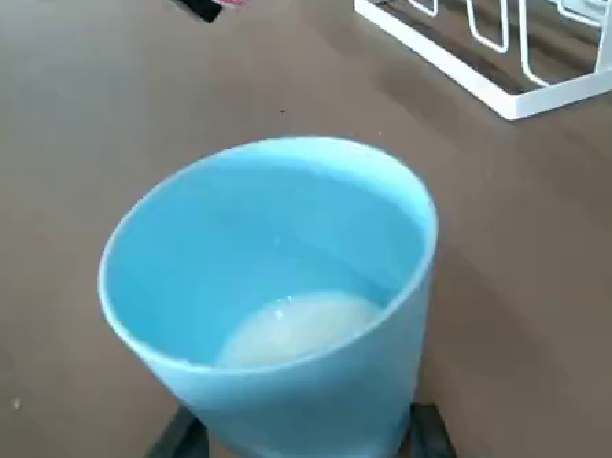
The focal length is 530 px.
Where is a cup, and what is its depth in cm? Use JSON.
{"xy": [271, 313], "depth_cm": 17.3}
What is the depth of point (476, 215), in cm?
24.0
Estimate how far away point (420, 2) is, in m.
0.44
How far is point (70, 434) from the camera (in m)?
0.18
